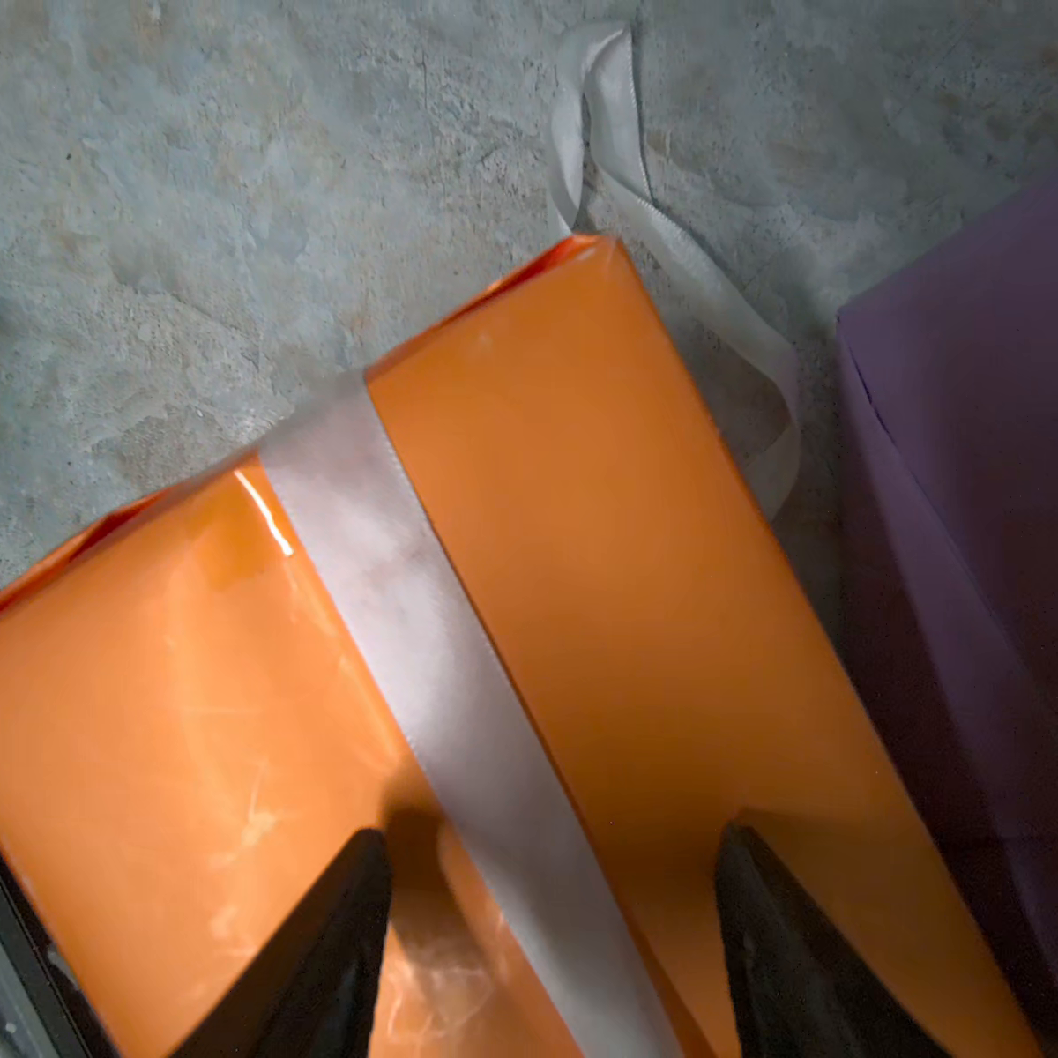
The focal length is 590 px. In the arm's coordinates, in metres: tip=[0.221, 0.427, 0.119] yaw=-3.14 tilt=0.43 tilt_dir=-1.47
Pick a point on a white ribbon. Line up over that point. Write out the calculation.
White ribbon: at (409, 622)
Spot straight below the gripper: (541, 861)
Gap right in the image ≈ -0.021 m
Gap up in the image ≈ 0.036 m
Image right, in the arm's axes = (cos(yaw), sin(yaw)) = (cos(-3.14), sin(-3.14)) = (-1.000, -0.002)
Image up, in the arm's axes = (-sin(yaw), cos(yaw)) = (0.002, -1.000)
Move = gap right · image right + gap up · image up = -0.021 · (-1.000, -0.002) + 0.036 · (0.002, -1.000) = (0.021, -0.036) m
New position = tip + move = (0.221, 0.427) + (0.021, -0.036) = (0.242, 0.391) m
Distance to move = √(0.021² + (-0.036)²) = 0.042 m
Lined up before moving (within 0.02 m)? 0.042 ≥ 0.02, so no
